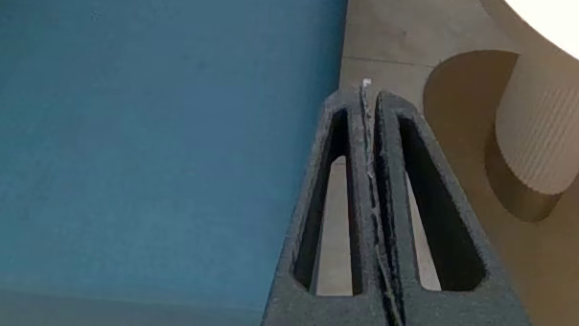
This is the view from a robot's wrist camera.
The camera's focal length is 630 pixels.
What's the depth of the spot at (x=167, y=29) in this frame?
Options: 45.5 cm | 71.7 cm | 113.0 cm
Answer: 71.7 cm
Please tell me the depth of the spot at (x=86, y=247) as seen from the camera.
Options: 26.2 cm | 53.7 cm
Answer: 53.7 cm
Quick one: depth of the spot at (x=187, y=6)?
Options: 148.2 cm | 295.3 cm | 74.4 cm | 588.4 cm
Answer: 74.4 cm
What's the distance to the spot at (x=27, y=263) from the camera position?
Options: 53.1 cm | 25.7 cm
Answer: 53.1 cm
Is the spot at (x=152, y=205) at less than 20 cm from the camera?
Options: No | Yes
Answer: No
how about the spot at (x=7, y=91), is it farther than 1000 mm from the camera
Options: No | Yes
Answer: No
